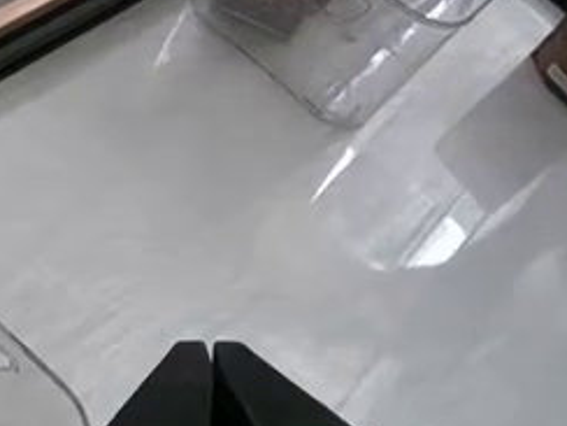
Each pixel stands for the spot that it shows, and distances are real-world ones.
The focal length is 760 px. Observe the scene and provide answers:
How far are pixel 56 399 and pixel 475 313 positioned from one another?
255mm

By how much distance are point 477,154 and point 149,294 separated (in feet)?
0.873

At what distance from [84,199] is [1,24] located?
117mm

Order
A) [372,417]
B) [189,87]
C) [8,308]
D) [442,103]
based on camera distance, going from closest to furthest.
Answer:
[8,308]
[372,417]
[189,87]
[442,103]

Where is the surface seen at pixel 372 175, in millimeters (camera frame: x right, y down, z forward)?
(54, -23, 496)

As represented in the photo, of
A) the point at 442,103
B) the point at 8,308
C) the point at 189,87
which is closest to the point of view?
the point at 8,308

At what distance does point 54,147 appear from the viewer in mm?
407

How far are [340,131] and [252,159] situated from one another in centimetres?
7.3

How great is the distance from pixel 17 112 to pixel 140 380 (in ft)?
0.547

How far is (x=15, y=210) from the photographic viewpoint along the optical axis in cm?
37.7

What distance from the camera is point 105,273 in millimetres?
381

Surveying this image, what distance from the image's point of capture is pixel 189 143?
44.7 cm

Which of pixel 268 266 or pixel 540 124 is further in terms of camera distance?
pixel 540 124

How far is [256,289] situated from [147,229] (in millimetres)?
68

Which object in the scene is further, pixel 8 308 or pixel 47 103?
pixel 47 103

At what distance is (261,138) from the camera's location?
47.3cm

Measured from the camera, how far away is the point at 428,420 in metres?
0.417

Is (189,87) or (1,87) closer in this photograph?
(1,87)

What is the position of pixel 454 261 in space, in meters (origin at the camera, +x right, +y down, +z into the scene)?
(0.101, 0.031, 0.485)

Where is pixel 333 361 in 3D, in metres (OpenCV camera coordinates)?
(0.025, 0.080, 0.412)

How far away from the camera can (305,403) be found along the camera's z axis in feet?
0.275

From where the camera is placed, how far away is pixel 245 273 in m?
0.417

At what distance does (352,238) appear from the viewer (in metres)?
0.461
